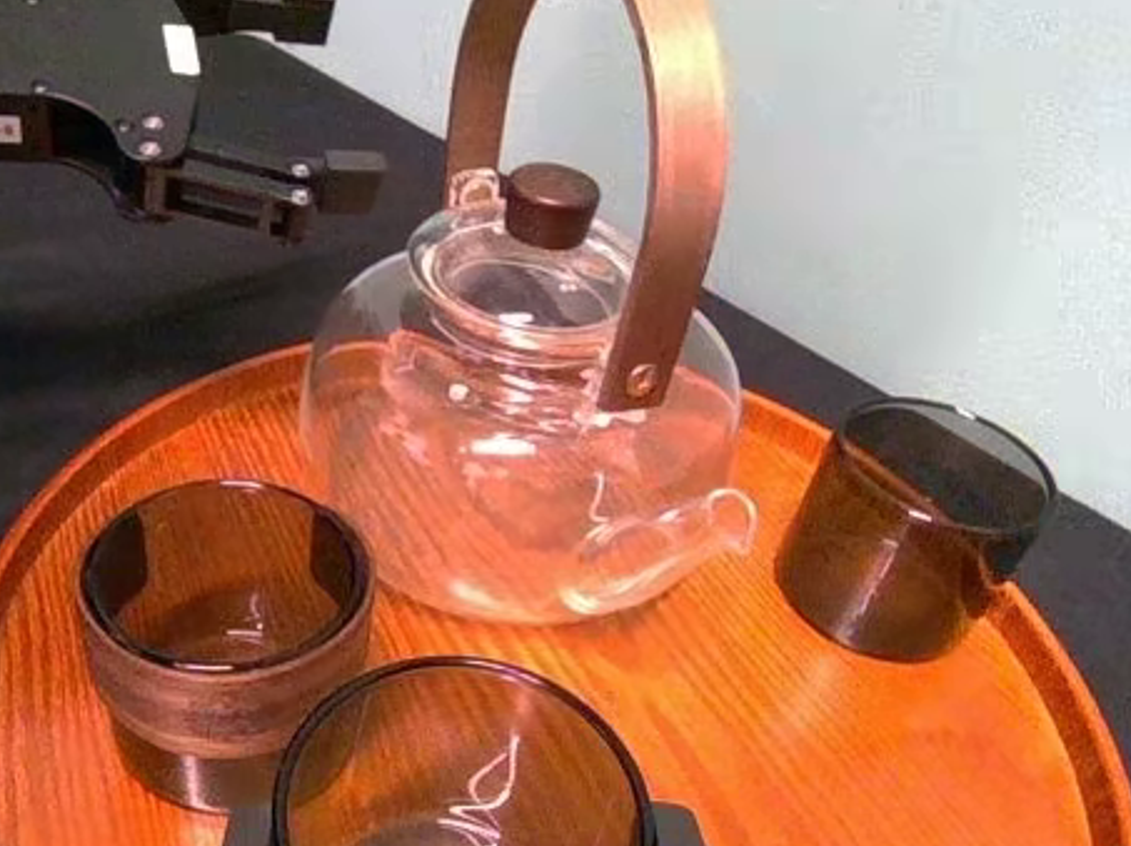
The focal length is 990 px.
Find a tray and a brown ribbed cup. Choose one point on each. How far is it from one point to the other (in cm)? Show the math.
Tray: at (944, 804), depth ≈ 27.5 cm
Brown ribbed cup: at (228, 590), depth ≈ 28.5 cm
Difference across the image ≈ 21.2 cm
Depth difference = 28.5 − 27.5 = 1.0 cm
Straight-line distance = √(difference across the image² + depth difference²) = √(21.2² + 1.0²) = 21.2 cm
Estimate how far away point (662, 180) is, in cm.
21.7
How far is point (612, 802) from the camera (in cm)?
18.2
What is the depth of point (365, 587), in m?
0.236
